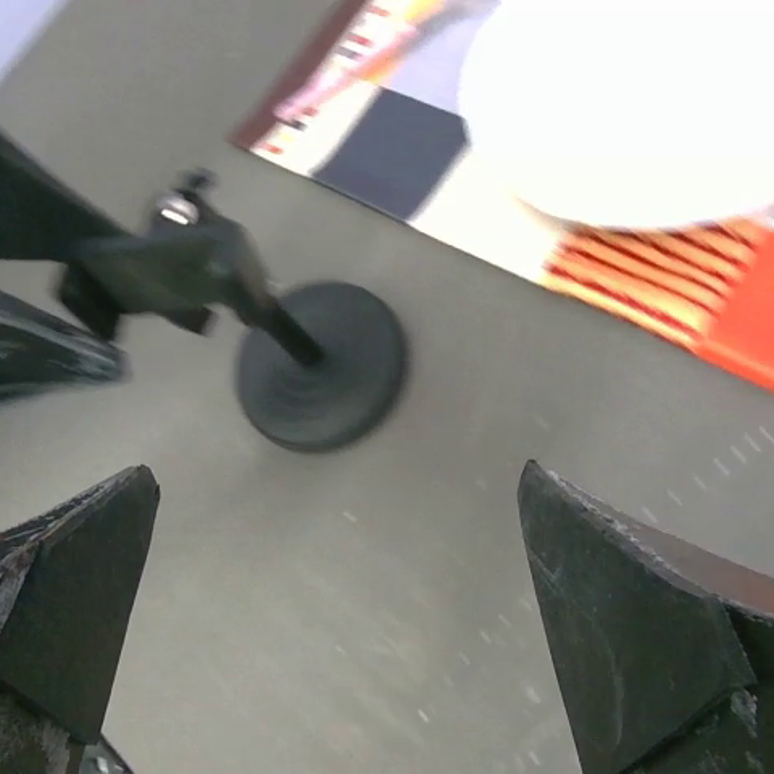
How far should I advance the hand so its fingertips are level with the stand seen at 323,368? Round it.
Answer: 7 in
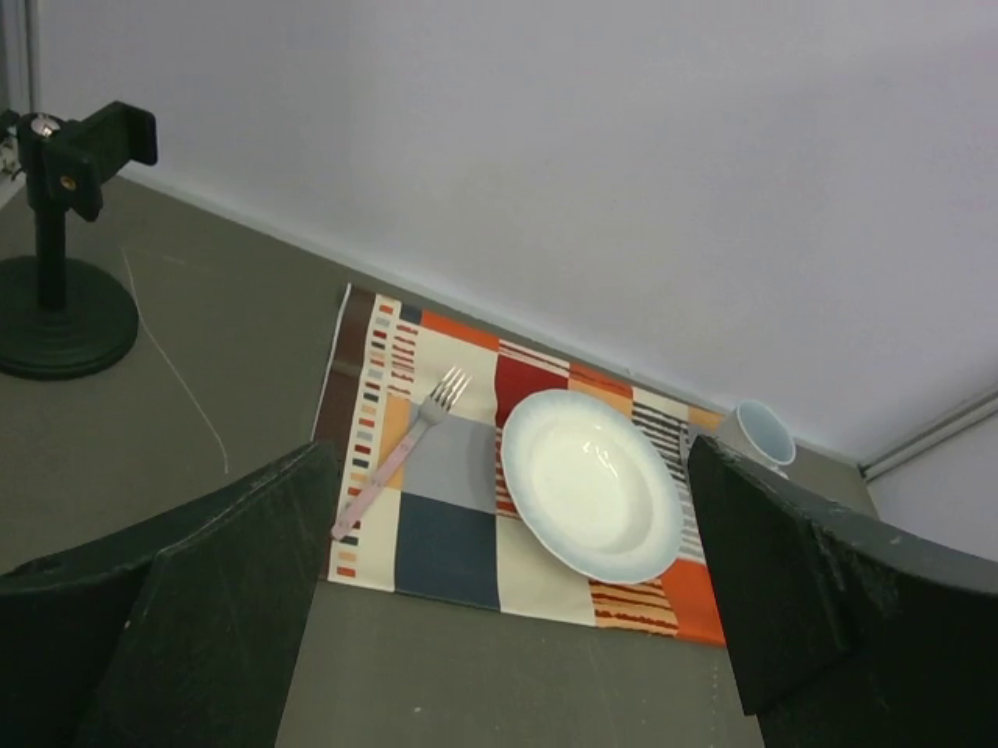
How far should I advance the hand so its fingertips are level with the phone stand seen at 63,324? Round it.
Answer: 9 in
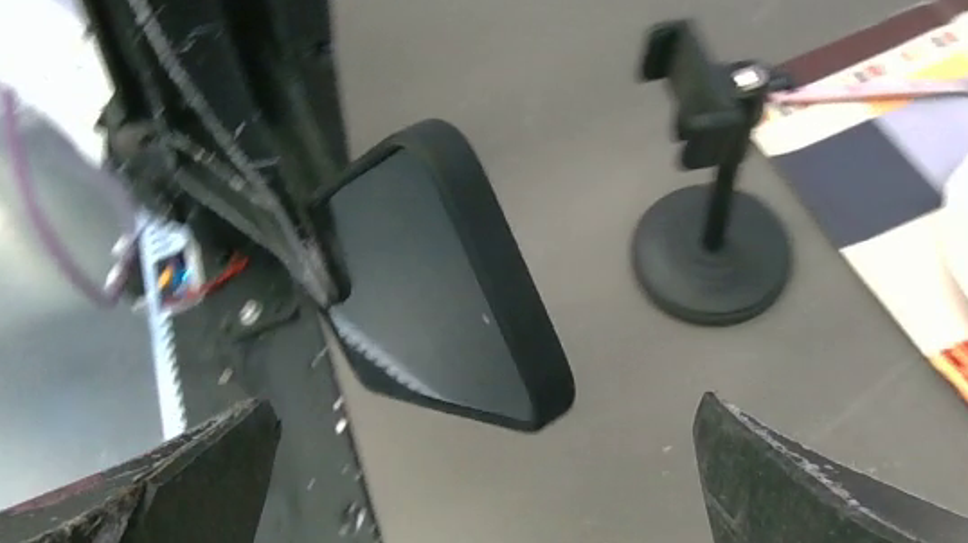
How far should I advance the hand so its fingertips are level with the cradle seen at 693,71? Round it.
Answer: 9 in
